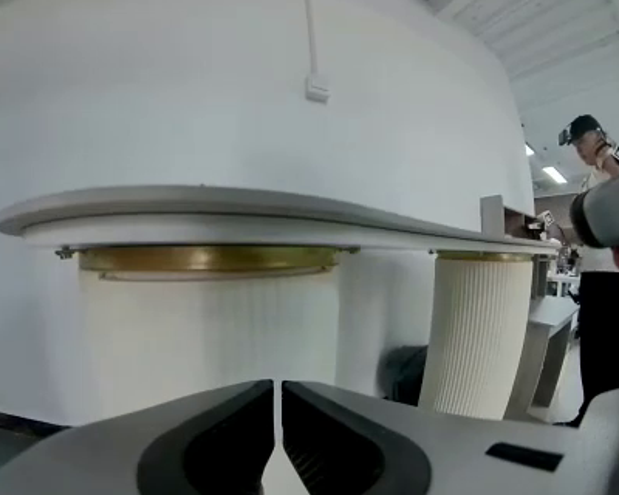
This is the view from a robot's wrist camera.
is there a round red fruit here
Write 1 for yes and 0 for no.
0
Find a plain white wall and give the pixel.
[178, 73]
